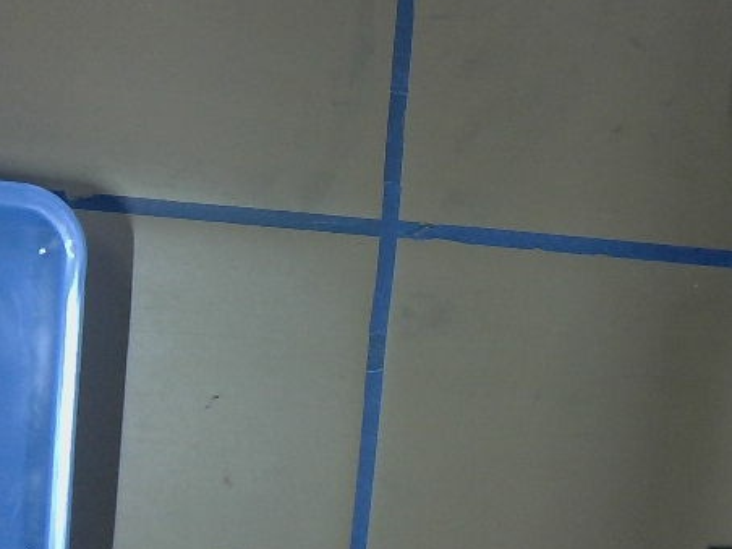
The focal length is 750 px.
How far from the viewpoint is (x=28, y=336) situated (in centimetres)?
46.3

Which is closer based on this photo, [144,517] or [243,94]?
[243,94]

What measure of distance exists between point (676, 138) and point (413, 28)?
160mm

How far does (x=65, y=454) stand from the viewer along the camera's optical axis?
436mm

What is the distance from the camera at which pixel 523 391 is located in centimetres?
43.8

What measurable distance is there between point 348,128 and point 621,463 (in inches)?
9.97

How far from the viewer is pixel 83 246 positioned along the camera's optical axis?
424mm

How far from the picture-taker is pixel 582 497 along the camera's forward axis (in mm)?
440

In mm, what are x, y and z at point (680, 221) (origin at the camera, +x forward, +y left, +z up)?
(420, -179, 31)

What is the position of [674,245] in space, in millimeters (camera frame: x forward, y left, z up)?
(422, -176, 17)

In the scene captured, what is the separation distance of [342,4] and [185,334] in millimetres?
211

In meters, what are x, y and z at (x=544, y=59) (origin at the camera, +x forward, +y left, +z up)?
(0.421, -0.100, 0.121)

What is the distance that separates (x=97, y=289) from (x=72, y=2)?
16.4cm

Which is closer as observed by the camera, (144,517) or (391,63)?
(391,63)

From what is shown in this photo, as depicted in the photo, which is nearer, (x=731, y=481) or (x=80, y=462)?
(x=731, y=481)

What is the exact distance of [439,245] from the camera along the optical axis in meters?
0.435

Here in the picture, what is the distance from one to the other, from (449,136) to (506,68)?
0.161ft

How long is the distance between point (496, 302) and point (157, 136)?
8.57 inches

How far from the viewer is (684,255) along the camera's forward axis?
422 mm

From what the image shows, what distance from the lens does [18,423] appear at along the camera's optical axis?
469mm

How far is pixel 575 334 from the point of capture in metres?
0.432
